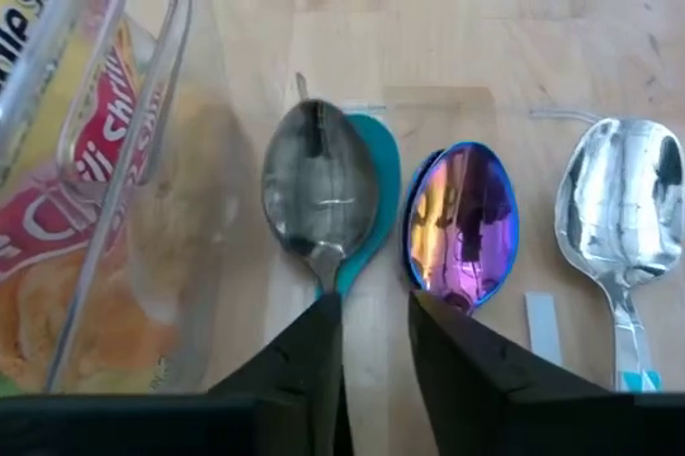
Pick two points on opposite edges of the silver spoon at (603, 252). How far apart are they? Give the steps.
True size ≈ 3.9 cm
Edge pixels: (560, 250), (679, 258)
Apparent size = √((679 - 560)² + (258 - 250)²) = 119 px
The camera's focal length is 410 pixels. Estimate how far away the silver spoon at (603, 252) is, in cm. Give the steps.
Depth = focal length · true size / apparent size = 410 · 3.9 / 119 = 13.4 cm
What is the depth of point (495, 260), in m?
0.135
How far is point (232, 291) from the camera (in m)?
0.146
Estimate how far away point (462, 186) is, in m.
0.139
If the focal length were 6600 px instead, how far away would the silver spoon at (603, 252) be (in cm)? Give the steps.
Depth = focal length · true size / apparent size = 6600 · 3.9 / 119 = 216.3 cm
